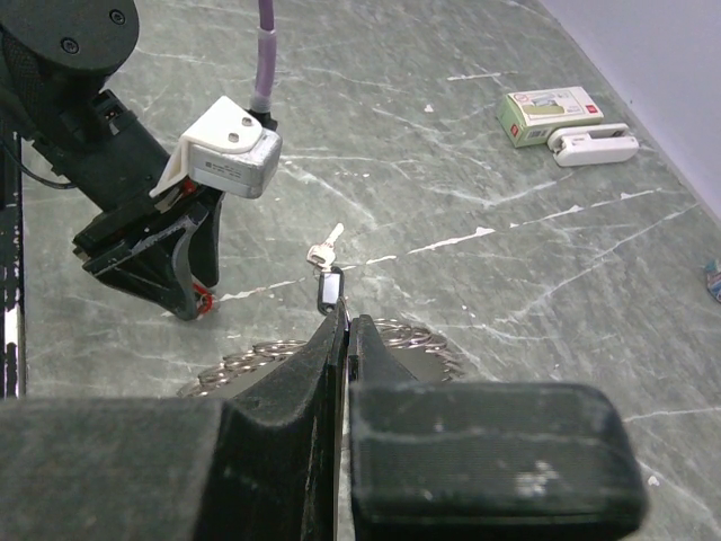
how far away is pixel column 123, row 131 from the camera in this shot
around 26.7 cm
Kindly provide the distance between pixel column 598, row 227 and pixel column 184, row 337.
around 43.5 cm
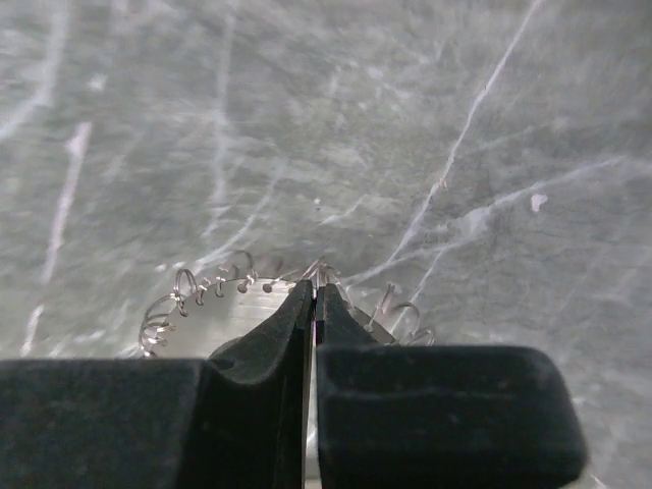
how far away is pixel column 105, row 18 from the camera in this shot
around 23.7 cm
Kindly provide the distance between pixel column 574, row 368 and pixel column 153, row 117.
around 26.7 cm
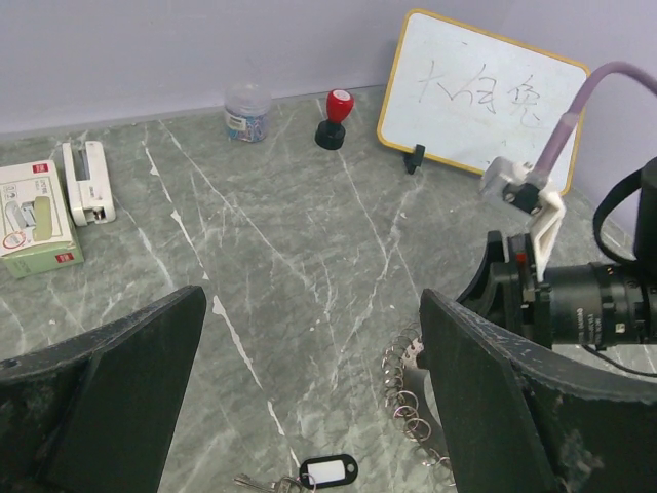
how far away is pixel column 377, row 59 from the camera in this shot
around 68.3 cm
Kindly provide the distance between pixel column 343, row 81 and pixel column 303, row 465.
around 58.7 cm
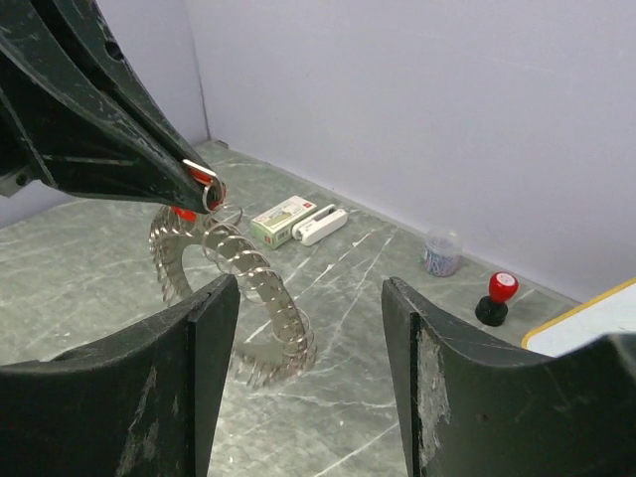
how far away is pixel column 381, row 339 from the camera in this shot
around 52.4 cm
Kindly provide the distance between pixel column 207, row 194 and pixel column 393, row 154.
around 53.7 cm
